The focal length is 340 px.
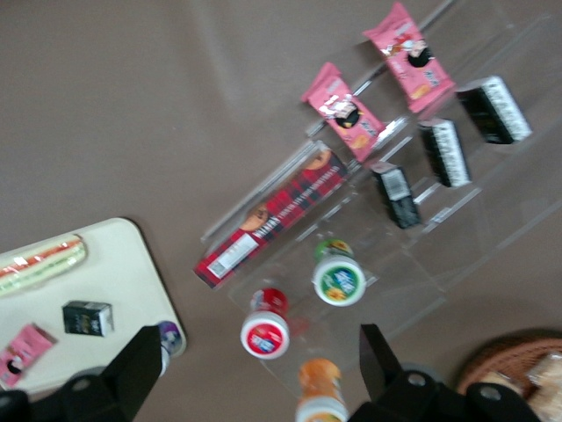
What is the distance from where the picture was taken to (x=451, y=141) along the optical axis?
363 millimetres

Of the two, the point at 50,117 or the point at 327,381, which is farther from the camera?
the point at 50,117

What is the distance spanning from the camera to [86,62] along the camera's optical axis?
0.500m

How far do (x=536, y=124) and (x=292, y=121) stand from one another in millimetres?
354

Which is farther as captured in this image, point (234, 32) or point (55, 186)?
point (55, 186)

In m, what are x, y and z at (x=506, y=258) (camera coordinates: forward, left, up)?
(0.534, -0.353, -0.076)

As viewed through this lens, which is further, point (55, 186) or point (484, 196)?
point (55, 186)

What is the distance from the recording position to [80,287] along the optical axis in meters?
0.587

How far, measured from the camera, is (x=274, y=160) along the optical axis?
1.699ft

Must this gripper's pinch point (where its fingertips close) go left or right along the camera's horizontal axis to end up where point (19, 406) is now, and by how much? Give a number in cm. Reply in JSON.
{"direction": "left", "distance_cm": 6.5}

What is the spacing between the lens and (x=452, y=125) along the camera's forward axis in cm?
36.0

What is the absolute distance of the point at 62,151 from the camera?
53.4cm

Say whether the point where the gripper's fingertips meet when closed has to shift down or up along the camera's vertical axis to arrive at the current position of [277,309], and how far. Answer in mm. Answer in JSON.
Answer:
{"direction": "down", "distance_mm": 72}

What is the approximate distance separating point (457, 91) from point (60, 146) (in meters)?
0.578

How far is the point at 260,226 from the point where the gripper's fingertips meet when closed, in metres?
0.278

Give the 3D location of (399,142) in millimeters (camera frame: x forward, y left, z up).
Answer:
(498, -169, 101)

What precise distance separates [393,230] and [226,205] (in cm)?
26.7

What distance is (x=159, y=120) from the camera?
1.686ft

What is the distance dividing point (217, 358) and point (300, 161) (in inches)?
15.06

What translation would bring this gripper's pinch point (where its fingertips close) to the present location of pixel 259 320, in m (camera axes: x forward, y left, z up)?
(0.243, 0.020, -0.075)

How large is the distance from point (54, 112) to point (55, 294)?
314 millimetres

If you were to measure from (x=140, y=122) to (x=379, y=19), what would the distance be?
0.380 meters

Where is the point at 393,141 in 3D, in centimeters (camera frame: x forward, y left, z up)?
(49.7, -16.0, 10.4)

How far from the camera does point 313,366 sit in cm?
41.9

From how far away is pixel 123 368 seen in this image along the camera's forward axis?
0.359 ft

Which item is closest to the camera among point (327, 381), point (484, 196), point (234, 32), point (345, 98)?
point (327, 381)

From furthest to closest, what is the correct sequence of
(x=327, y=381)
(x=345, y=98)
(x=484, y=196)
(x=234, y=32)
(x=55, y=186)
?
(x=55, y=186) > (x=484, y=196) > (x=234, y=32) > (x=345, y=98) > (x=327, y=381)
